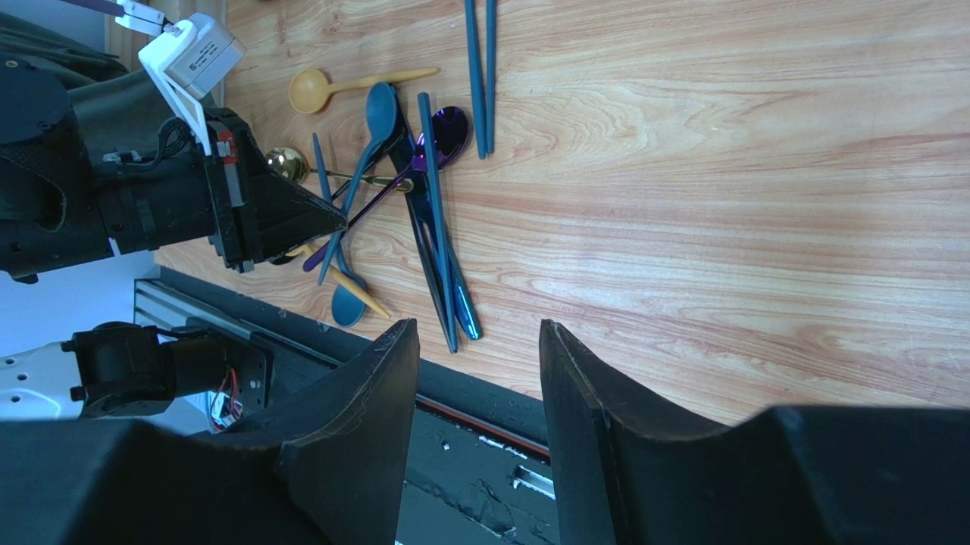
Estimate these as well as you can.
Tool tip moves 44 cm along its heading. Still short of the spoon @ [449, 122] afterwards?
no

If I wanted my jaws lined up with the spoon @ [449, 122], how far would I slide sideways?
2 cm left

